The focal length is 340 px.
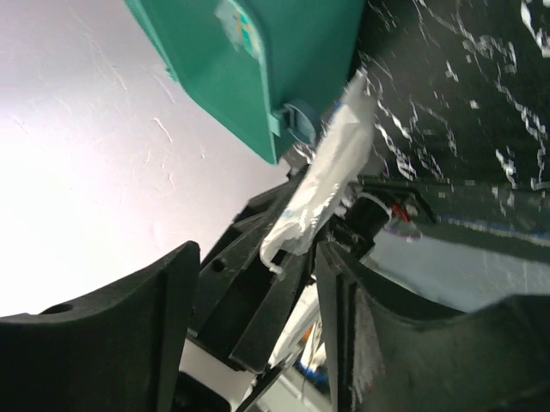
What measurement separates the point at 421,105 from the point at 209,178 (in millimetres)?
516

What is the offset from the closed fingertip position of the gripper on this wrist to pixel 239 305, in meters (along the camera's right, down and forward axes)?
(-0.014, 0.043, 0.060)

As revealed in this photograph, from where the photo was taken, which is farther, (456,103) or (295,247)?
(456,103)

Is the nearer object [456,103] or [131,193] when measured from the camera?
[456,103]

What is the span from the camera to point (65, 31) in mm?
609

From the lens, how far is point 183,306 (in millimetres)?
122

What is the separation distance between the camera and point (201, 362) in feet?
0.678

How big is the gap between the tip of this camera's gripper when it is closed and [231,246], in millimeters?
59

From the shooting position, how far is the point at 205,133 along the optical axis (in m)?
0.730

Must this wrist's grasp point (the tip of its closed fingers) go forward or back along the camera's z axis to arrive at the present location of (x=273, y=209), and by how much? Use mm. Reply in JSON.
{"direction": "forward", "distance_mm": 48}

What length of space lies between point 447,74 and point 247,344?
258 millimetres

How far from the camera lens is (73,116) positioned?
2.084 feet

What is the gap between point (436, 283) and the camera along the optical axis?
0.677 metres

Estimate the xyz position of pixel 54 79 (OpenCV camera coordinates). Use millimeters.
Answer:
(-407, -239, 615)

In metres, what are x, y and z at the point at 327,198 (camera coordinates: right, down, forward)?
(0.024, -0.005, 0.157)

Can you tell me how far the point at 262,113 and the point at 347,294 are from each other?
0.325 m

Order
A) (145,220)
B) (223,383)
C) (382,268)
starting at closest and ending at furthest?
(223,383)
(145,220)
(382,268)

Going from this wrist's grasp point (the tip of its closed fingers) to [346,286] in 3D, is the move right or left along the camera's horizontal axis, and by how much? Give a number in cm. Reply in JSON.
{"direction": "right", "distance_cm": 2.8}

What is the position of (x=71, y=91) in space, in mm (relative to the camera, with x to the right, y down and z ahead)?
(-383, -221, 628)

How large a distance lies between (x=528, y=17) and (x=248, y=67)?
28.2cm

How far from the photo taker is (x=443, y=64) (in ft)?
0.886

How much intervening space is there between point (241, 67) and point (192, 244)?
332 millimetres

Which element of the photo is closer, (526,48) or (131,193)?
(526,48)

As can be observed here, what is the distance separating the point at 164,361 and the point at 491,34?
0.272 metres

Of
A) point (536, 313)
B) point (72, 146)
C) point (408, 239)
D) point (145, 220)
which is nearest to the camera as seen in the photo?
point (536, 313)

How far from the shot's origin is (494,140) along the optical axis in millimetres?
291

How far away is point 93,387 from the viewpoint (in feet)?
0.207
